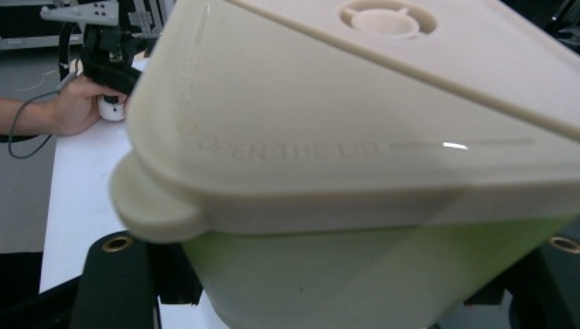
1. Please tell me the depth of the spot at pixel <115, 62> as seen from the camera. Answer in centimeters. Roughly is fine.
About 40 cm
2. How much distance separates the camera from the spot at pixel <75, 102>? Answer in centimeters. Roughly is fine.
About 41 cm
3. If I drew a straight line from the spot at pixel <88, 121> to the spot at pixel <84, 224>, how long would it be? Answer in centimeters. Roughly is fine.
About 18 cm
4. Range to the spot at pixel <88, 241>? Answer in centimeters. Roughly is fine.
About 33 cm
5. How far into the scene is the spot at pixel <86, 126>, counting from the camera? Answer in centimeters. Roughly is fine.
About 44 cm
6. Could you estimate how far the spot at pixel <106, 196> is from the camera? Answer in centimeters. Roughly is fine.
About 37 cm
7. Which is further off, the spot at pixel <88, 121> or the spot at pixel <84, 224>?
The spot at pixel <88, 121>
